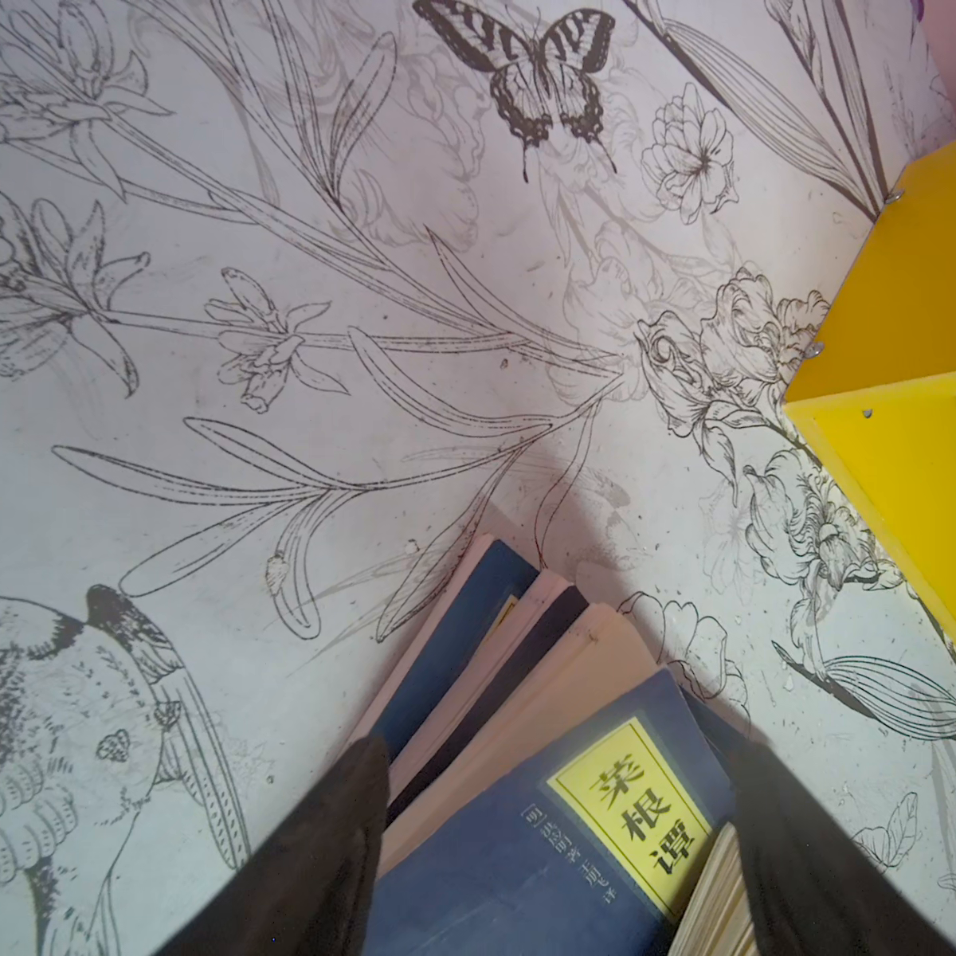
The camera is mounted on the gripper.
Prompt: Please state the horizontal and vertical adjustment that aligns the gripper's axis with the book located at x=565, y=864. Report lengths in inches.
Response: In the tool frame, pointing the fingers straight at the book located at x=565, y=864 calls for a shift of 0.1 inches to the right and 3.4 inches down.

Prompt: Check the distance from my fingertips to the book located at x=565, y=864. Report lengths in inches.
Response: The straight-line distance between the gripper tips and the book located at x=565, y=864 is 3.6 inches.

